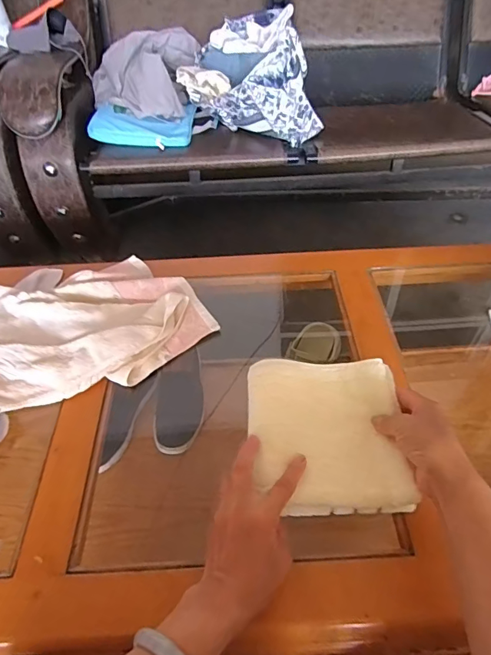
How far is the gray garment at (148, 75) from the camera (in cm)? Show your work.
Endpoints: (99, 65), (193, 64)
Actual size ≈ 26.8 cm
Apparent size = √((193 - 99)² + (65 - 64)²) = 94 px
Focal length ≈ 440 px
Distance = focal length × actual size / apparent size = 440 × 26.8 / 94 = 125.4 cm
